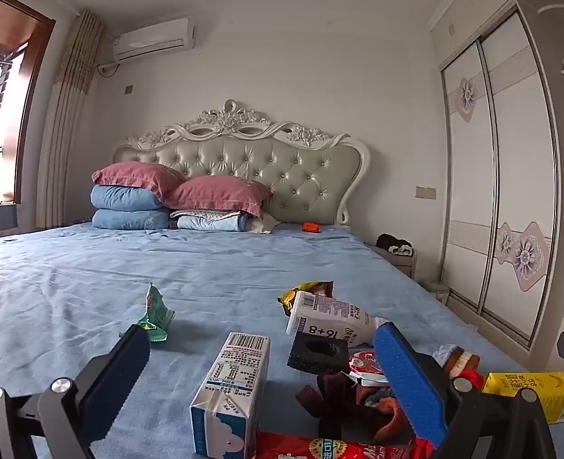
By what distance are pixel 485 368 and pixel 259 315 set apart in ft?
1.148

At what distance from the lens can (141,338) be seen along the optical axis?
92 millimetres

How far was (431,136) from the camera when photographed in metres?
2.001

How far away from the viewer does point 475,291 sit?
1.533 metres

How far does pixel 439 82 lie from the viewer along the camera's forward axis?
6.392 feet

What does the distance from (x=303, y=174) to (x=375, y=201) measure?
23.60 inches

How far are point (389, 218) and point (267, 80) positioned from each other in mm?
1460

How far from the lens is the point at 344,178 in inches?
77.41

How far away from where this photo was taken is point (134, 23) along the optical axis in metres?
1.958

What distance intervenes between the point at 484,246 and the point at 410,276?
57.6 cm

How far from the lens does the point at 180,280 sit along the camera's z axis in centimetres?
58.5

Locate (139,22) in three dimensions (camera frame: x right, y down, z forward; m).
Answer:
(-1.361, -2.123, 1.958)

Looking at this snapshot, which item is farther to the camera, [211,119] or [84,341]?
[211,119]

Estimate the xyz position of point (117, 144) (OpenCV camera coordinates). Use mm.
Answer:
(-1424, -780, 2069)

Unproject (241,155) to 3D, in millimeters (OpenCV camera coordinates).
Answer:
(-296, -549, 2013)

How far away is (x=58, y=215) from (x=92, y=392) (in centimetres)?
234.6

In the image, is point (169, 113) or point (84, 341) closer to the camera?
point (84, 341)

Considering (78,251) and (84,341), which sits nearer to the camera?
(84,341)

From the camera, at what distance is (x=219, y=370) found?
7.01 inches

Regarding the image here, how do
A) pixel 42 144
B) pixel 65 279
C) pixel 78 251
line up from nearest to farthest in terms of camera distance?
1. pixel 65 279
2. pixel 78 251
3. pixel 42 144

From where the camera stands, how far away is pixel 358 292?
577 mm

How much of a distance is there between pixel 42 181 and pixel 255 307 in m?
2.106

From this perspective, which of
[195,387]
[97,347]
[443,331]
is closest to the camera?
[195,387]
